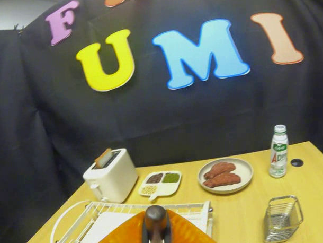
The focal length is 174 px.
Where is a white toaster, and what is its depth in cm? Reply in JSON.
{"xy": [111, 177], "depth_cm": 59.3}
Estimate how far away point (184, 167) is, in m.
0.775
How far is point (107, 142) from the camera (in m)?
0.915
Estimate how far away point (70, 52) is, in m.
0.726
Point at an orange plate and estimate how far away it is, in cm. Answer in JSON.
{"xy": [125, 241], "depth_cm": 9.0}
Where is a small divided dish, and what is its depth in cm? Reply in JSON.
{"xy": [160, 184], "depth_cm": 66.5}
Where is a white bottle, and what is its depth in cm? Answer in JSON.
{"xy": [278, 151], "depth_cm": 45.4}
